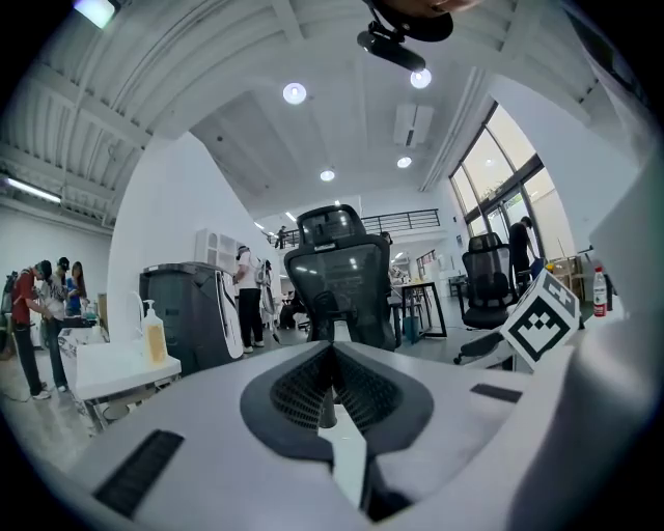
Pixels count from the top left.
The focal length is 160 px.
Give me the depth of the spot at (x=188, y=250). The camera is 1.92 m from the spot at (x=188, y=250).
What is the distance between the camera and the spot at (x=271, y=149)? Roughly 4.77 m.
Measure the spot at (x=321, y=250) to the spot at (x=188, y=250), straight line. I get 2.48 m.
